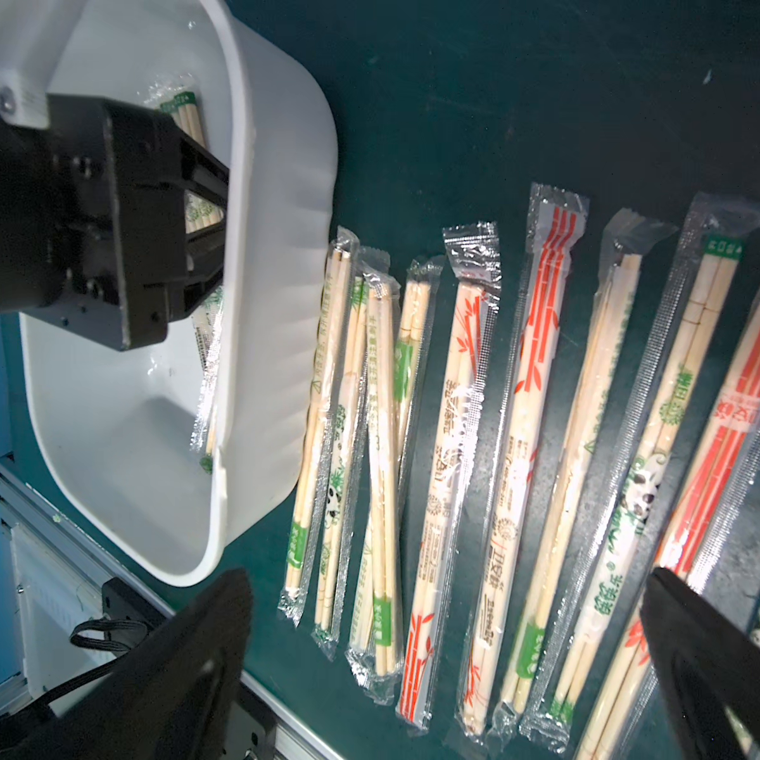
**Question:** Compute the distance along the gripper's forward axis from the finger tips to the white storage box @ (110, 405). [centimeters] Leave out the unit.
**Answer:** 16.4

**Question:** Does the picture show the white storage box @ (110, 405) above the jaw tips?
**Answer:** yes

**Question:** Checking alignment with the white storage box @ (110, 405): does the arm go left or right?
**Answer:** left

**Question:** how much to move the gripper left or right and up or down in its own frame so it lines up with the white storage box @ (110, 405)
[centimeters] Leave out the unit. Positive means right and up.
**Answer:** [-20.6, -5.4]

